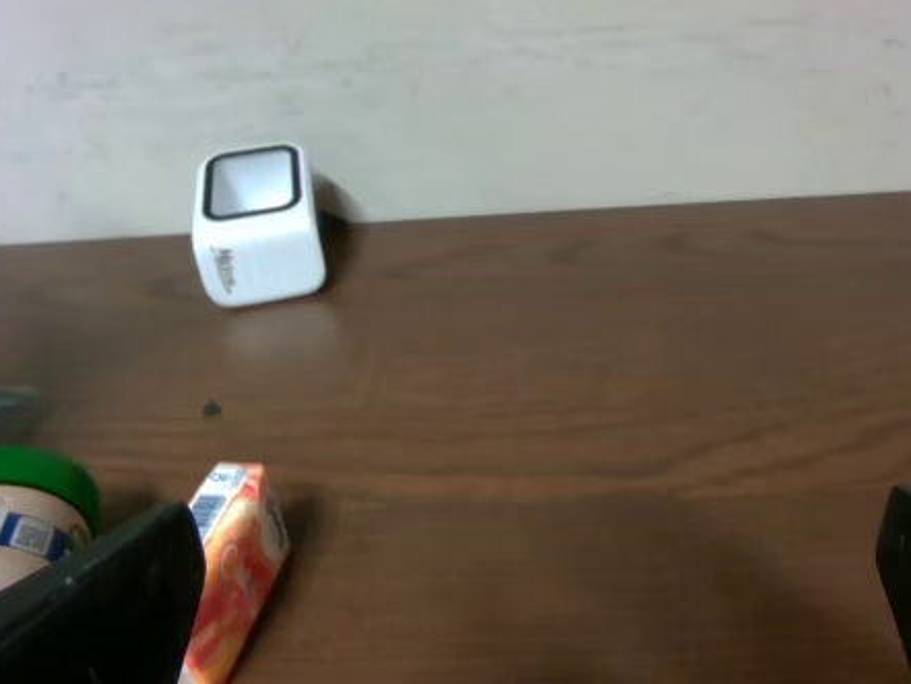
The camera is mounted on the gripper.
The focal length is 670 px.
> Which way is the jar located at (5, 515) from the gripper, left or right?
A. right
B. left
B.
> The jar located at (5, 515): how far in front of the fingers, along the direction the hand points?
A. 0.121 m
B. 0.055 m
A.
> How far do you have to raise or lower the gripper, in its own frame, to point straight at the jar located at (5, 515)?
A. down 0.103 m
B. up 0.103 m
A.
